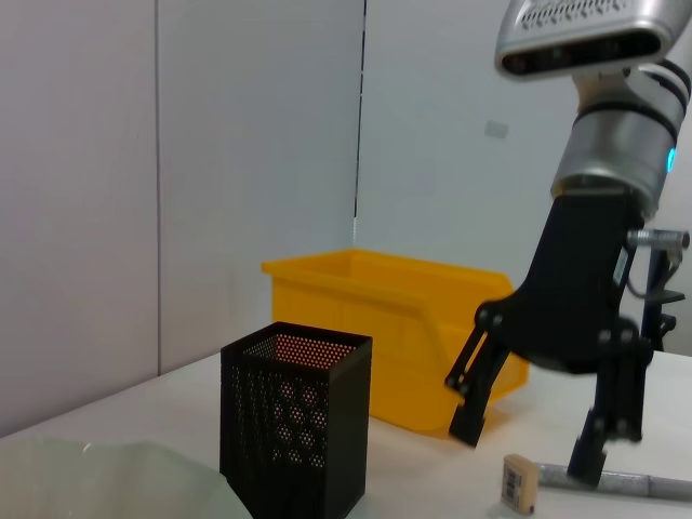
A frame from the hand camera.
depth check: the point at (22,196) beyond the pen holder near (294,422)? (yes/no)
Yes.
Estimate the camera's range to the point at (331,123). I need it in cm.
88.1 cm.
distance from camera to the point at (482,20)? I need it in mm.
860 mm.
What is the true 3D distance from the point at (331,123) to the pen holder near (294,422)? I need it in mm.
573 mm.
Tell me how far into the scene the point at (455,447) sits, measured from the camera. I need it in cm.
52.3 cm.
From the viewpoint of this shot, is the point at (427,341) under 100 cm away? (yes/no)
Yes.
